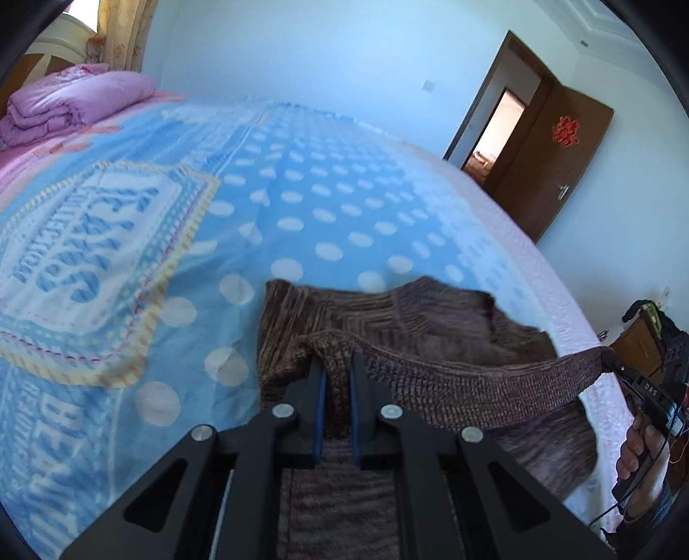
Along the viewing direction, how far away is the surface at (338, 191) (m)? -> 0.392 m
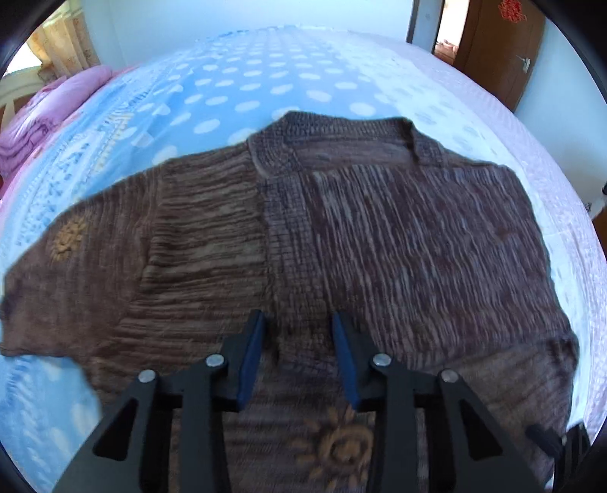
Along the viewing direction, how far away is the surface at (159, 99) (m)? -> 0.250 m
